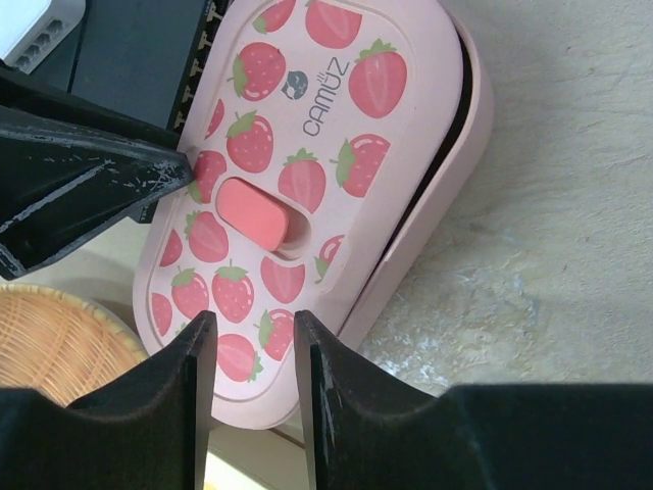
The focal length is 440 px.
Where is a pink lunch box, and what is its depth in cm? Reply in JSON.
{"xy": [341, 117], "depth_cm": 15.4}
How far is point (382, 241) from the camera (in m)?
0.15
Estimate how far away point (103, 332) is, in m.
0.30
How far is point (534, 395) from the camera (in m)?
0.03
